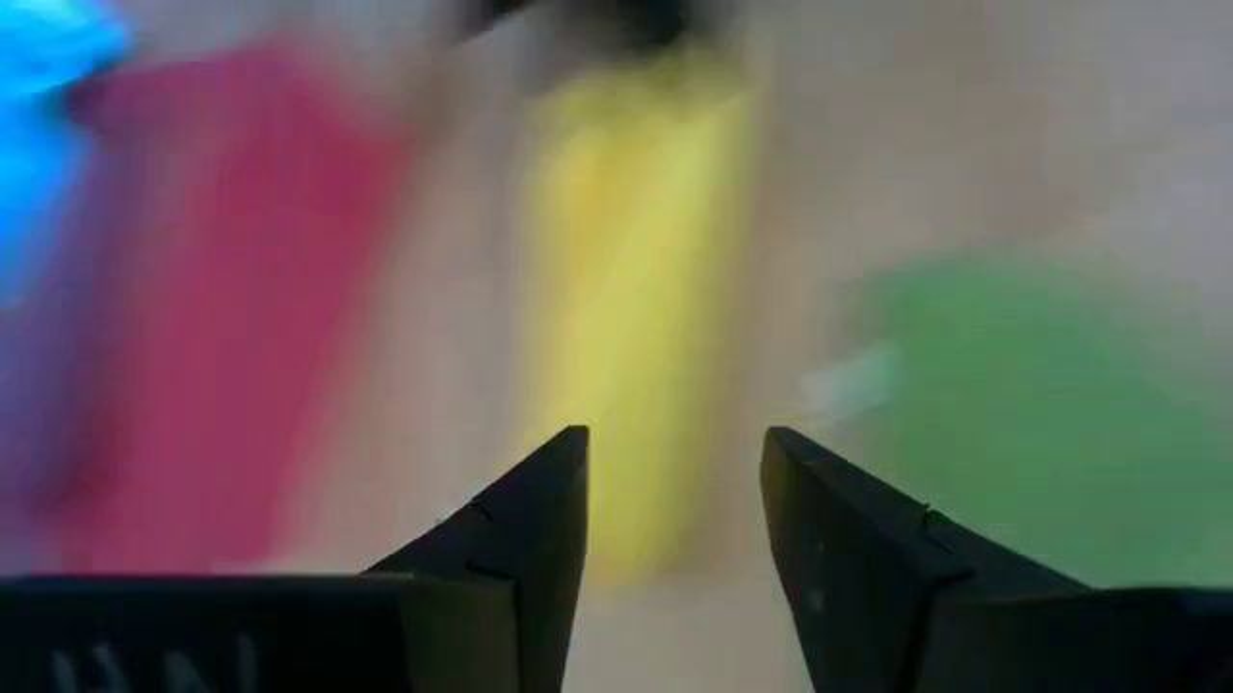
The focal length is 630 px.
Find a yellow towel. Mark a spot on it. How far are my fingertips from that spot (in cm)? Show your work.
Where the fingertips would meet: pixel (679, 462), depth ≈ 11.0 cm
Yellow towel: pixel (640, 162), depth ≈ 26.8 cm
Ahead = object depth - fingertip depth = 26.8 - 11.0 = 15.8 cm
Right of the fingertips ≈ -0.2 cm
Down from the fingertips ≈ -10.1 cm
Total distance = √(ahead² + right² + down²) = √(15.8² + (-0.2)² + (-10.1)²) = 18.8 cm
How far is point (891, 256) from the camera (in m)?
0.22
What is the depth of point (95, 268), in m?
0.41
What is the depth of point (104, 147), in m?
0.45
